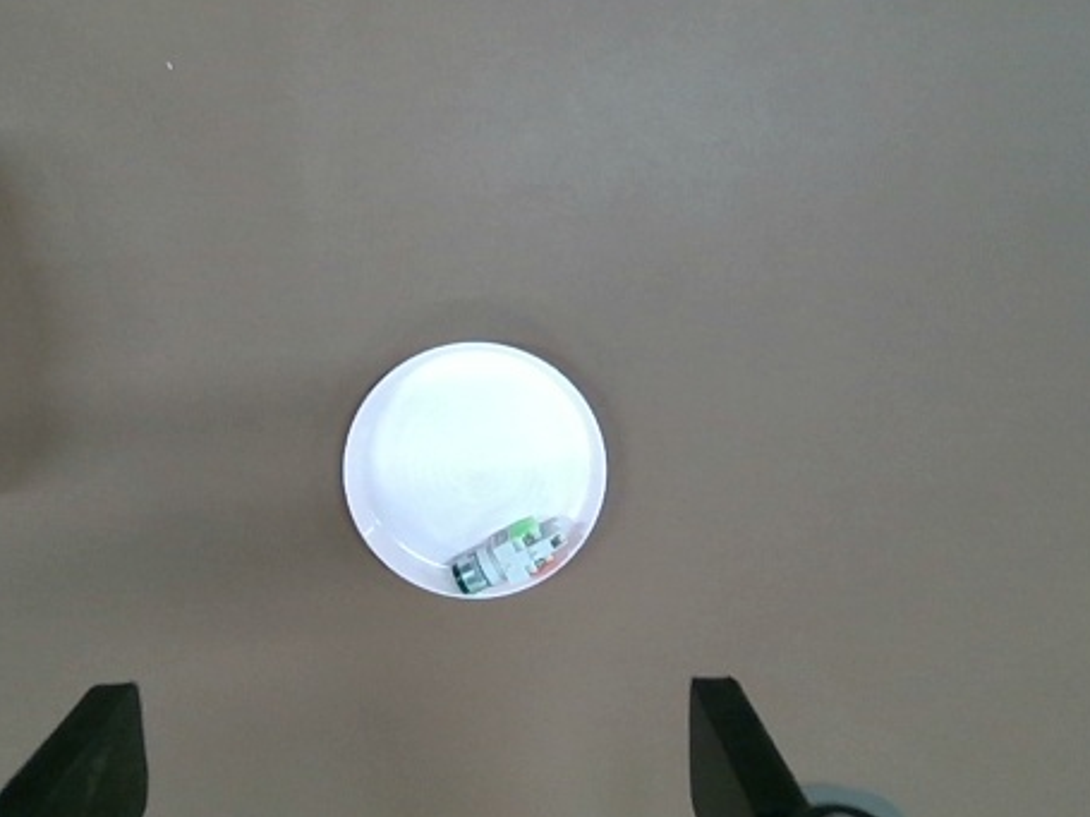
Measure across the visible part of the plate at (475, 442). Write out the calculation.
Physical size: about 18.4 cm
Edges: (343, 470), (604, 470)
Apparent size = 604 - 343 = 261 px
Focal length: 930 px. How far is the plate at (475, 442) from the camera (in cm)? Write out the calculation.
Distance = focal length * physical size / apparent size = 930 * 18.4 / 261 = 65.6 cm
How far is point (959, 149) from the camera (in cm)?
63.7
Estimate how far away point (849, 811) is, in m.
0.107
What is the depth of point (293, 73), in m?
0.632
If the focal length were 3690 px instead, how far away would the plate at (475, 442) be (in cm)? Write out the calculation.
Distance = focal length * physical size / apparent size = 3690 * 18.4 / 261 = 260.1 cm
